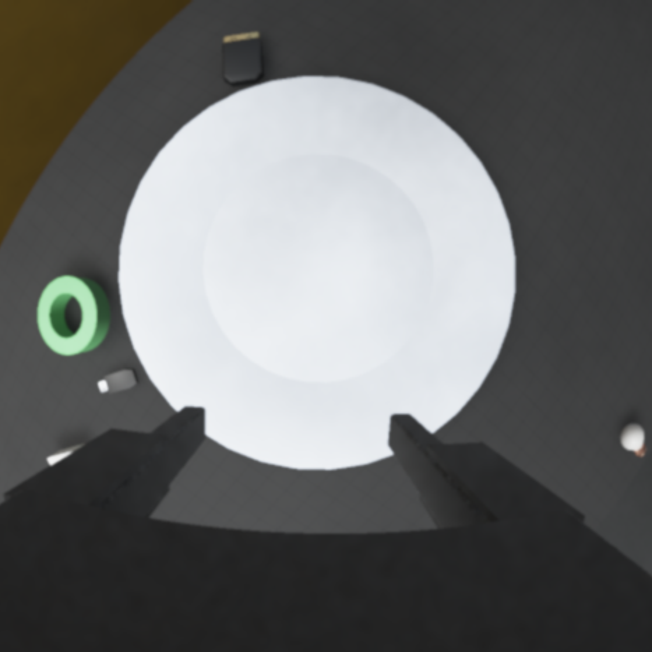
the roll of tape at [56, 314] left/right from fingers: left: 7 inches
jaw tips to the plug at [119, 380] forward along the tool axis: 3 inches
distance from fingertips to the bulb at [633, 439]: 12 inches
